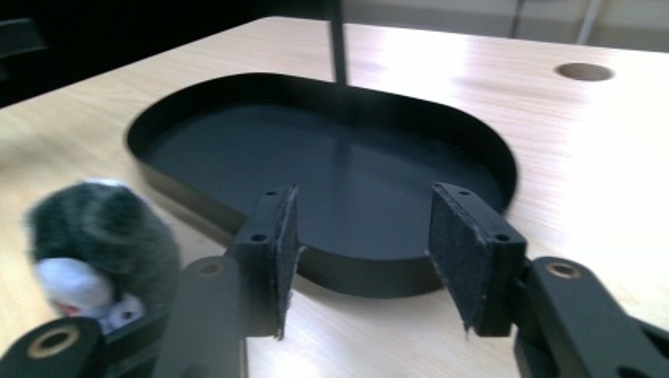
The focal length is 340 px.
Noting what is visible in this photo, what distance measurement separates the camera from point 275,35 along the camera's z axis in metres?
0.555

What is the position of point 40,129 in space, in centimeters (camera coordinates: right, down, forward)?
(-30.5, -6.1, 35.3)

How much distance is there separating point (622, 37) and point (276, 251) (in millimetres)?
1438

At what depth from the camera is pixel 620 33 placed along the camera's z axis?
106.5 centimetres

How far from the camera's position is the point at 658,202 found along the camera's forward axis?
199 millimetres

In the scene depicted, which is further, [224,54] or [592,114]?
[224,54]

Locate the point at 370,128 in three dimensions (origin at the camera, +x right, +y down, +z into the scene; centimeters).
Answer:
(3.0, -5.0, 28.6)

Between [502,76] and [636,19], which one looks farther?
[636,19]

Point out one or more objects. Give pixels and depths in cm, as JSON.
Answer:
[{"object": "tray wall", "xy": [371, 273], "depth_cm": 15.3}]

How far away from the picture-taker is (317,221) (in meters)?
0.208

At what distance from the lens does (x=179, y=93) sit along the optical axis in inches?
12.55

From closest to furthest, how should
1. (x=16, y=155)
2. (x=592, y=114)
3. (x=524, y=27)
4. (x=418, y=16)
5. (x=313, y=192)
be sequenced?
(x=313, y=192) → (x=592, y=114) → (x=16, y=155) → (x=524, y=27) → (x=418, y=16)

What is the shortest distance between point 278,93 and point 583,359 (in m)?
0.321

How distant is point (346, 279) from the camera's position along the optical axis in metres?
0.161

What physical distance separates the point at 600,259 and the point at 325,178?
6.38 inches

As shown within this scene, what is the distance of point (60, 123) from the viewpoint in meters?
0.360

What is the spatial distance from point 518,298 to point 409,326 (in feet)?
0.313

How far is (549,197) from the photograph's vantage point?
211mm
